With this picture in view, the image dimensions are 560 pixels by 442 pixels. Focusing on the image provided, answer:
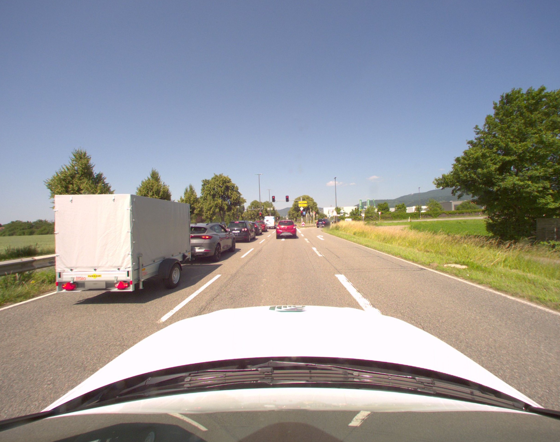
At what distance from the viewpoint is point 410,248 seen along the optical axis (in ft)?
36.6

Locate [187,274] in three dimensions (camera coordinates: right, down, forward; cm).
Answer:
(-273, 155, 660)

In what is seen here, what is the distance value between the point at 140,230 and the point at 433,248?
38.0 ft

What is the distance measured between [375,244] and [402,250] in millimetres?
2439

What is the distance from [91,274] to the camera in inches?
165

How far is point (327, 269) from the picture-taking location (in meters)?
6.71

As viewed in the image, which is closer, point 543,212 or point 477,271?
point 477,271

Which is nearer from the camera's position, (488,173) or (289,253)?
(289,253)

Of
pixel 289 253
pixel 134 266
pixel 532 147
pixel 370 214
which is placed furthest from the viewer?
pixel 370 214

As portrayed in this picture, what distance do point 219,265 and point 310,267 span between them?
319 centimetres

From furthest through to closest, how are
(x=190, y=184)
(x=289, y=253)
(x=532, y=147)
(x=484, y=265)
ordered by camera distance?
1. (x=190, y=184)
2. (x=532, y=147)
3. (x=289, y=253)
4. (x=484, y=265)

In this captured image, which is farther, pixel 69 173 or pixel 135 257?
pixel 69 173

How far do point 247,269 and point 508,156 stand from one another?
1475 centimetres

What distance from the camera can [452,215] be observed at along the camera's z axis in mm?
69031

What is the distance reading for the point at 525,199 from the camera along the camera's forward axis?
39.3 feet

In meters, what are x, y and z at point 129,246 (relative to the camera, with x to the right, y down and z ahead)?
(-2.75, 0.46, 4.12)

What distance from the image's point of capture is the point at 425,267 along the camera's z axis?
22.2 ft

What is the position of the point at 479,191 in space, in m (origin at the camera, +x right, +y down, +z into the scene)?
(11.81, -1.73, 13.01)

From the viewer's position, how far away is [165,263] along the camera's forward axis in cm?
505

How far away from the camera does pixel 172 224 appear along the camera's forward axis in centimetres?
556

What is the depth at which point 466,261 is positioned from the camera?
22.6 feet

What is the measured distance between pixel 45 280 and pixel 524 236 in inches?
857

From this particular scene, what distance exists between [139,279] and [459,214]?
8724cm
